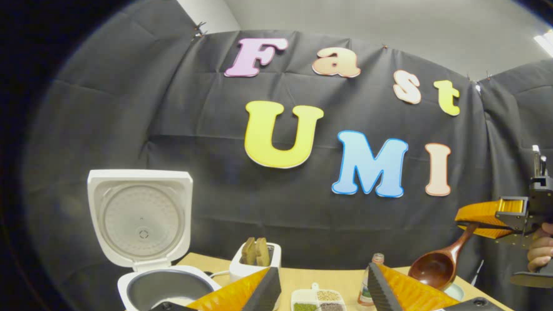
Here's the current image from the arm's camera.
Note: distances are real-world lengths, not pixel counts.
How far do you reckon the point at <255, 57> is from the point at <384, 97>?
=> 75 cm
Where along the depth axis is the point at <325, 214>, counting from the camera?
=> 84 cm
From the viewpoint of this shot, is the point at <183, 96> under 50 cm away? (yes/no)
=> no
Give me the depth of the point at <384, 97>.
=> 89 cm
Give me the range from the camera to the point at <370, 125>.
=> 88 cm
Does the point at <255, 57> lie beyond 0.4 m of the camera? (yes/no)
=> yes
